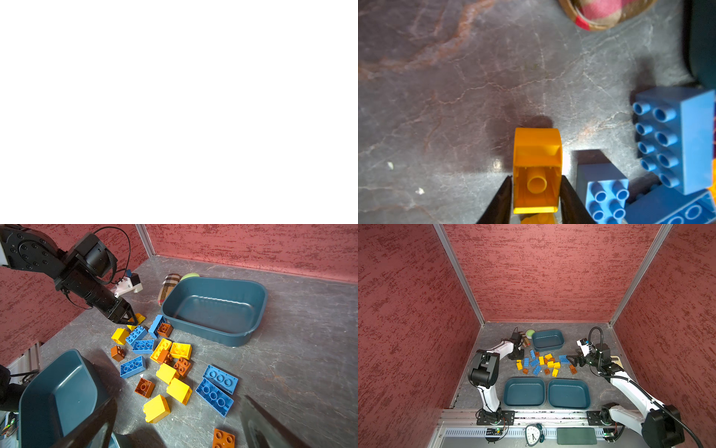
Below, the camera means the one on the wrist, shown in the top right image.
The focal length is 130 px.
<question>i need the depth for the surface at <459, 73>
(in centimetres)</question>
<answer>8.6 centimetres.</answer>
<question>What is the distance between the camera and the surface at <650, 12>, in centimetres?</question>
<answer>8.6 centimetres.</answer>
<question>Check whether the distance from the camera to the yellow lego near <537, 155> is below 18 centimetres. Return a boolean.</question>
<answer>True</answer>
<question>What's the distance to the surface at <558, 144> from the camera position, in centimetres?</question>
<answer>8.3 centimetres.</answer>
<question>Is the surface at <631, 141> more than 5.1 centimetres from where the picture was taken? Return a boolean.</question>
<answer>True</answer>
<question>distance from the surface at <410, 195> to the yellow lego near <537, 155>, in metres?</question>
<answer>0.114 metres.</answer>
